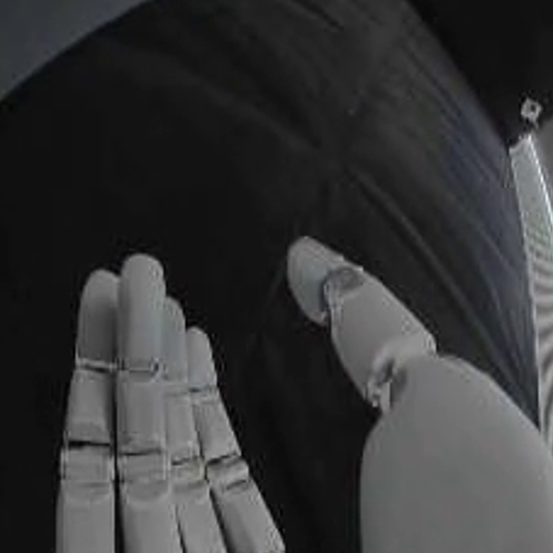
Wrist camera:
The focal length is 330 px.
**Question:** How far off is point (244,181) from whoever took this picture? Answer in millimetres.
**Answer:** I'd estimate 770 millimetres.

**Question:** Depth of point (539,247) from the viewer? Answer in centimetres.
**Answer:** The camera is 209.0 centimetres from point (539,247).

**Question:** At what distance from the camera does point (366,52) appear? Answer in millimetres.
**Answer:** Maybe 1436 millimetres.

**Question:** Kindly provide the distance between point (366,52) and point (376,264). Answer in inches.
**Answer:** 38.0 inches

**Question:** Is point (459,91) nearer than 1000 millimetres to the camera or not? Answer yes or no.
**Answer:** no

